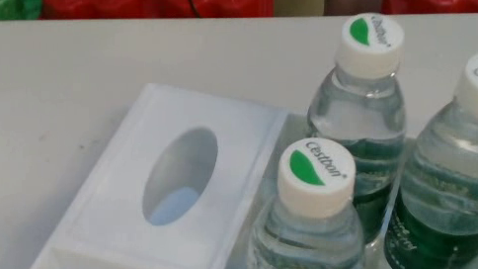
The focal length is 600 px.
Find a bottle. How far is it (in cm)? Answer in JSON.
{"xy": [356, 110], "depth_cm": 32.3}
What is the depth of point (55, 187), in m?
0.49
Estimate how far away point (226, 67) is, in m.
0.58
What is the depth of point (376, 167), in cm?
34.8
